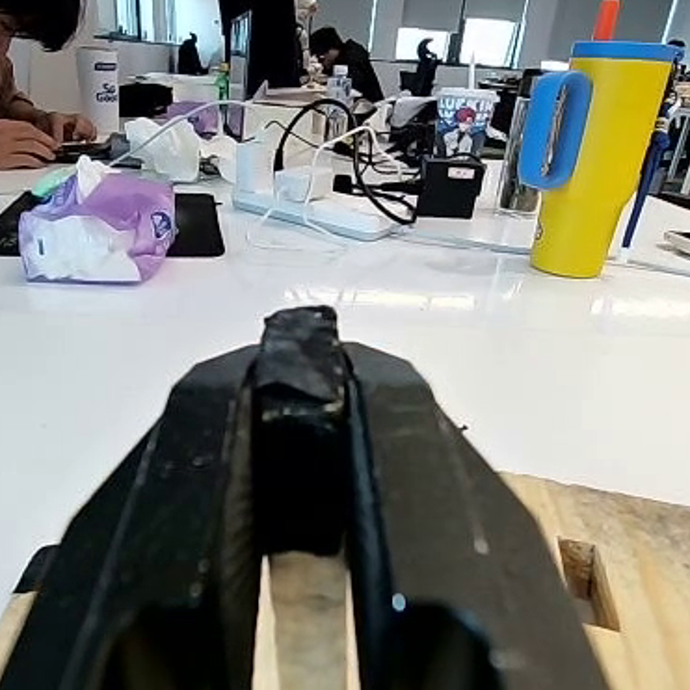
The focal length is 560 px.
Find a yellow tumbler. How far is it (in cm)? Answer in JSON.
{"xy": [612, 84], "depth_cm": 48.0}
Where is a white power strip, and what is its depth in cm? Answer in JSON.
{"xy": [345, 214], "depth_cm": 60.3}
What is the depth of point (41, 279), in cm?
44.4
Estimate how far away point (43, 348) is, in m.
0.343
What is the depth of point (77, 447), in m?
0.261
